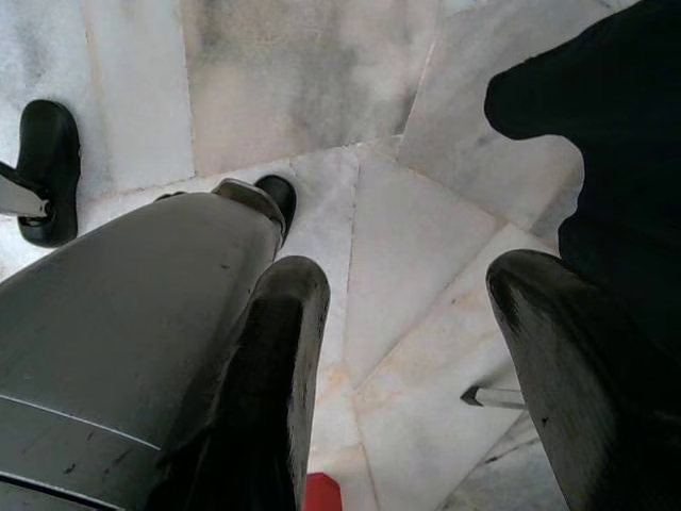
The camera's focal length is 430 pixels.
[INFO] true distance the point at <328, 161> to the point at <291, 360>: 55.8cm
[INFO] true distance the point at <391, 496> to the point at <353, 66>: 70.1cm
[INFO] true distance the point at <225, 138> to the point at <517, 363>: 55.7cm
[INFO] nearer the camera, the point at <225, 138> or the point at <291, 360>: the point at <291, 360>
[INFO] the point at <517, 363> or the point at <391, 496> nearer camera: the point at <517, 363>
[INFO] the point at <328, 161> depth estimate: 60.3cm
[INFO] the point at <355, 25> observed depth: 55.9cm
